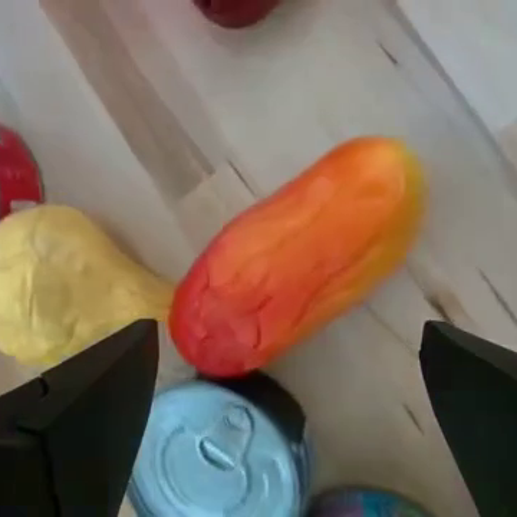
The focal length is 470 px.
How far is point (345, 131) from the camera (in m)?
0.195
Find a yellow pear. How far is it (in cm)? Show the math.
Pixel: (59, 300)
Edge pixels: (13, 357), (108, 236)
Span in the image = √((108 - 13)² + (357 - 236)²) = 154 px
True span ≈ 6.6 cm
Distance = focal length × true span / span in the image = 470 × 6.6 / 154 = 20.1 cm
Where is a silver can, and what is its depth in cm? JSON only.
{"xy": [216, 453], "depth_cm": 20.0}
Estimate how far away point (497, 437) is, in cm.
7.8
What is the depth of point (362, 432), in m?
0.208
